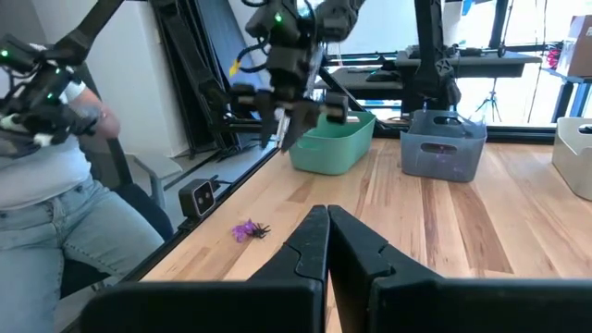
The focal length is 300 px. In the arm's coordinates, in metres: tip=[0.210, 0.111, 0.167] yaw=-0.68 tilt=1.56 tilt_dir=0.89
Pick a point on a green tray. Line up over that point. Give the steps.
Green tray: at (334, 140)
Where the gripper would land: below the image
Offset right in the image ≈ 0.043 m
Offset up in the image ≈ 0.414 m
Image right, in the arm's axes = (cos(yaw), sin(yaw)) = (cos(-0.68), sin(-0.68)) = (0.778, -0.629)
Image up, in the arm's axes = (-sin(yaw), cos(yaw)) = (0.629, 0.778)
Move = offset right × image right + offset up × image up = 0.043 × (0.778, -0.629) + 0.414 × (0.629, 0.778) = (0.294, 0.295) m
New position = tip + move = (0.210, 0.111) + (0.294, 0.295) = (0.504, 0.406) m
Distance to move = √(0.294² + 0.295²) = 0.416 m
Lined up before the move (within 0.02 m)? 0.416 ≥ 0.02, so no
